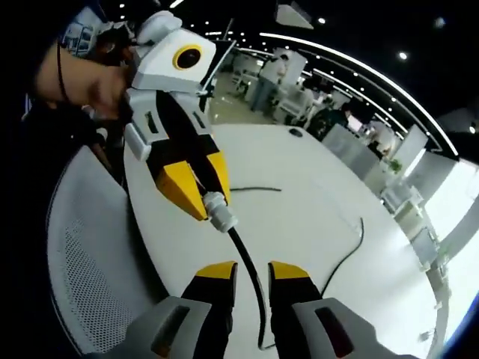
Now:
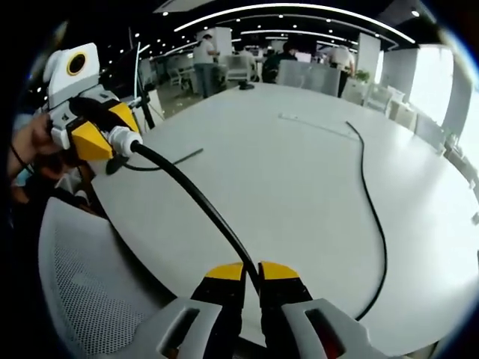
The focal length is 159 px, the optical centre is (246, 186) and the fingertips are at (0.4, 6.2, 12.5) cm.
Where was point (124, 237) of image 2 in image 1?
[138, 222]
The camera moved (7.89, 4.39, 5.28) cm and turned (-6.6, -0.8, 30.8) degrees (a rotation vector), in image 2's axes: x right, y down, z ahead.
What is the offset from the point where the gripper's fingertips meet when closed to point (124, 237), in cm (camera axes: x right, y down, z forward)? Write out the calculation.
Match in image 1: (138, 222)
Lens distortion: too large to triangulate
Estimated depth ≈ 22.8 cm
Right of the camera ≈ -23.5 cm
Down from the camera ≈ 9.9 cm
Offset = (right, down, depth) − fingertips = (-23.5, 9.9, 22.8) − (0.4, 6.2, 12.5) = (-23.9, 3.7, 10.3) cm
Between the fingers? no
